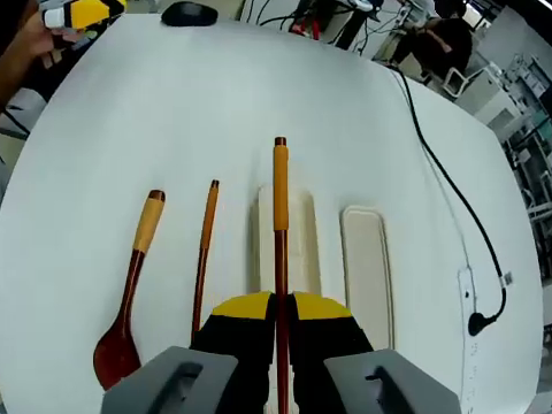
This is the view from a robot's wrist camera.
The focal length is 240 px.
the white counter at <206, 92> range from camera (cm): 25.5
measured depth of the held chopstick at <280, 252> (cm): 13.4
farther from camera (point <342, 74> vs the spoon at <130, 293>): point <342, 74>
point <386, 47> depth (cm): 185.4
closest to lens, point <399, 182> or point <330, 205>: point <330, 205>
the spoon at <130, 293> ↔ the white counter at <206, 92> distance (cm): 22.8
